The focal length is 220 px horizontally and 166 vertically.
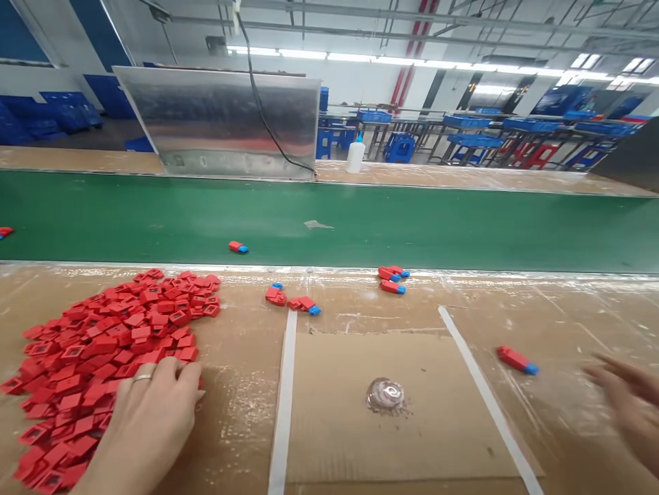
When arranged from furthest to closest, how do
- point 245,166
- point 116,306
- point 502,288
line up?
point 245,166 → point 502,288 → point 116,306

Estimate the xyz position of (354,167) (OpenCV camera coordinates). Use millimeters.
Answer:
(111, -481, 1026)

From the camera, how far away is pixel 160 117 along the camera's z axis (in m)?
0.69

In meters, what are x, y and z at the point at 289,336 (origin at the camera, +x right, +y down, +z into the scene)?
(-0.065, 0.184, 0.336)

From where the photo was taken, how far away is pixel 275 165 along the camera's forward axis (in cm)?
86.9

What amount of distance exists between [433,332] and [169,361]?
386mm

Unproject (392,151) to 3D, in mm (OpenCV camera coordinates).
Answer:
(990, -2039, 3674)

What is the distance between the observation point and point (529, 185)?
116.1 centimetres

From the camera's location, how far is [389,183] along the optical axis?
97.5 cm

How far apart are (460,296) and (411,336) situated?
0.17 m

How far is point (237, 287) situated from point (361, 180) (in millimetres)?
808

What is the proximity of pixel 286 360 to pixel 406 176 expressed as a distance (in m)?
1.07

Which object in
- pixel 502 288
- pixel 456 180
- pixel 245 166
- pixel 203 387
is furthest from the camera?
pixel 456 180

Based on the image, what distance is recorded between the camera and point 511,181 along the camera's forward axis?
1.19 meters

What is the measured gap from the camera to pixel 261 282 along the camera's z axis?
1.389 ft

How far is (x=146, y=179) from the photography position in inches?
32.42

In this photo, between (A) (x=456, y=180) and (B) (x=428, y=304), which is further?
(A) (x=456, y=180)

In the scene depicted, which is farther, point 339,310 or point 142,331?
point 339,310

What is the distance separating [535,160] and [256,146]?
5870 millimetres

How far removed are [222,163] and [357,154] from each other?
22.28 inches

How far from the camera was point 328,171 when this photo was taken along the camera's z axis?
1024 mm

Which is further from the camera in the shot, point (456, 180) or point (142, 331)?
point (456, 180)

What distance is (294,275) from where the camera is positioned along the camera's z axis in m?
0.45
